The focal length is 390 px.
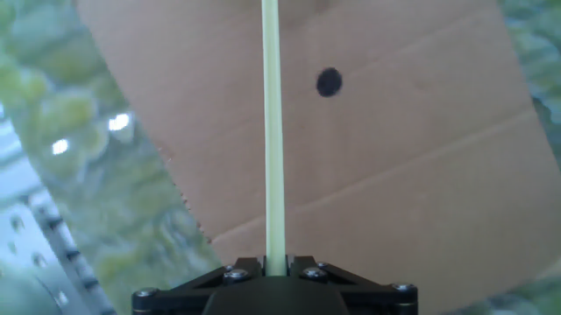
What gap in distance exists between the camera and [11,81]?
42.4cm

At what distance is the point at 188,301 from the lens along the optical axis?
0.123 m

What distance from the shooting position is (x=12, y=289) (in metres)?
0.455

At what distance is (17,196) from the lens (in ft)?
1.447

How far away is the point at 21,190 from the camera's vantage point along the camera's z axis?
1.439 ft

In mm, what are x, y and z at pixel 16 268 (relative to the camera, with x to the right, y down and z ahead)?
(-305, 131, 452)

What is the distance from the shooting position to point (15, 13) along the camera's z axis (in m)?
0.411

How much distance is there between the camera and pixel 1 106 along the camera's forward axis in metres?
0.430

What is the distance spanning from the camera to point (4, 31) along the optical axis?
414mm

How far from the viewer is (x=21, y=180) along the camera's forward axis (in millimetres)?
437
